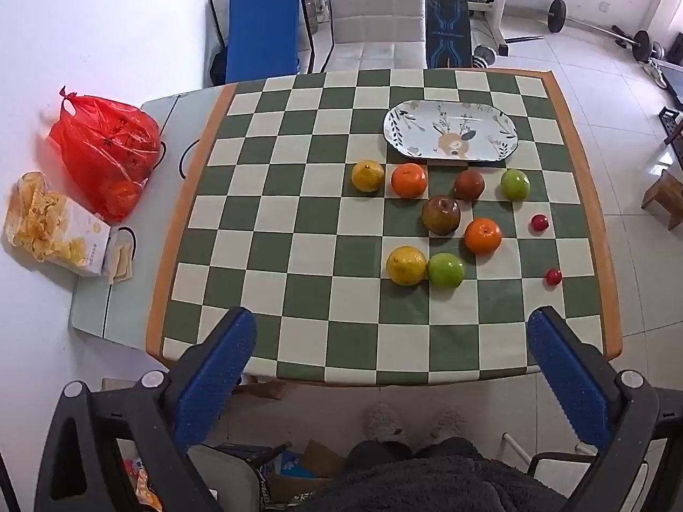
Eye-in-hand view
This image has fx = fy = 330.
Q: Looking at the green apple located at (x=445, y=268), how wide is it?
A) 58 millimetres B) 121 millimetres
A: A) 58 millimetres
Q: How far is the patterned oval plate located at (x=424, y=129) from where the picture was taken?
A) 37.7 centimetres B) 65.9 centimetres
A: B) 65.9 centimetres
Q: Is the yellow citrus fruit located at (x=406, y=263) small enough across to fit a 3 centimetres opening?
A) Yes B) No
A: B) No
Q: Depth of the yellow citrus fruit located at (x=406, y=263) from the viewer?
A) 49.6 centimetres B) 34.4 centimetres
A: A) 49.6 centimetres
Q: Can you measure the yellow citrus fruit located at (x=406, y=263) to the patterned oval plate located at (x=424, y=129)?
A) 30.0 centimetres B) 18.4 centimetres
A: A) 30.0 centimetres
